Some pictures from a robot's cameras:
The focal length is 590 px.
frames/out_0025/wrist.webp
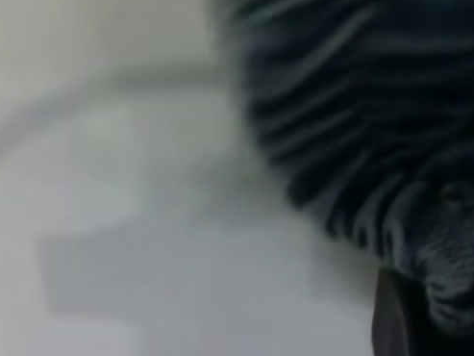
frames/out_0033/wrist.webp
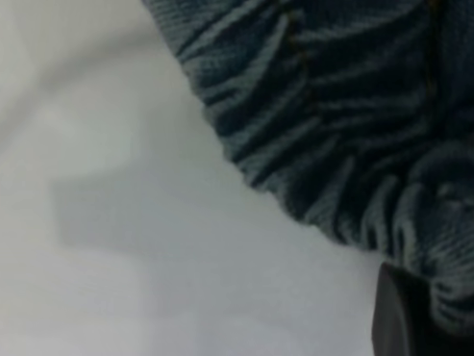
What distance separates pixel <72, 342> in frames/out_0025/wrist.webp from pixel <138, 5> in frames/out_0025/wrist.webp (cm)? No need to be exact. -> Roughly 8 centimeters.
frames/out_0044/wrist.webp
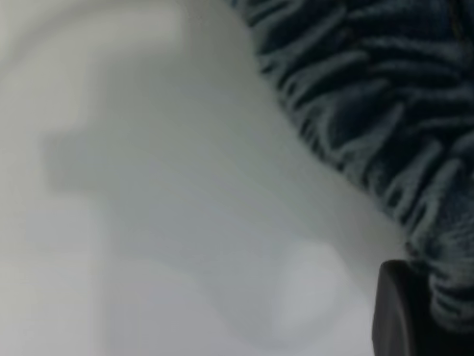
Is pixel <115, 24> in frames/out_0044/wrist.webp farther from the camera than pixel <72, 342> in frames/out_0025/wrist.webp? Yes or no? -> Yes.
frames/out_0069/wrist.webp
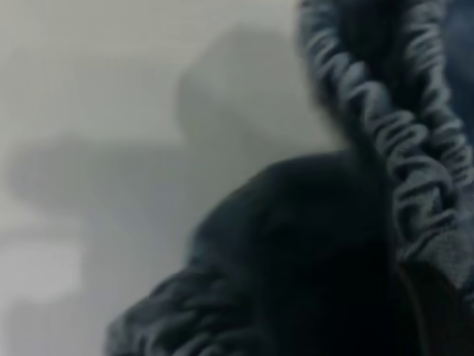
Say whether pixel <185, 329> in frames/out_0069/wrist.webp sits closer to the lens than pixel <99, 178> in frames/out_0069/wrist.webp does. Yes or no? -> Yes.
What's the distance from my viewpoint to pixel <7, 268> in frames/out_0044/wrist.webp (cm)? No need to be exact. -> Roughly 19 centimeters.
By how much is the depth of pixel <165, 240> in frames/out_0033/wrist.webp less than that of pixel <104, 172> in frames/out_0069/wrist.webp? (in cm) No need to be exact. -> 12 centimeters.
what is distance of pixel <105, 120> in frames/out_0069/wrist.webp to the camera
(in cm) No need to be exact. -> Roughly 29 centimeters.
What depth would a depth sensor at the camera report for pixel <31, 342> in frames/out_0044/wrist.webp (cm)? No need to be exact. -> Roughly 20 centimeters.
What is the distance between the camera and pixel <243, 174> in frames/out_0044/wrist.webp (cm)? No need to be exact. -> Roughly 19 centimeters.
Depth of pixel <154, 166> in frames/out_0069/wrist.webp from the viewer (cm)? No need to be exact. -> Roughly 29 centimeters.
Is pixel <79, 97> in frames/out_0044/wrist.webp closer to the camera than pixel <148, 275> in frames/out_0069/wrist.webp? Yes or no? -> Yes.
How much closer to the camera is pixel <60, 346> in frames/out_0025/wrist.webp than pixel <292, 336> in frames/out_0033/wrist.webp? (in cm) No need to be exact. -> 3 centimeters.
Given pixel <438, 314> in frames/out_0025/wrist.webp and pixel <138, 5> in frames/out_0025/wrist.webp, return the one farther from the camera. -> Pixel <138, 5> in frames/out_0025/wrist.webp.
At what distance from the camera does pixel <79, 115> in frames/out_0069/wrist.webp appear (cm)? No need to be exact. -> Roughly 29 centimeters.
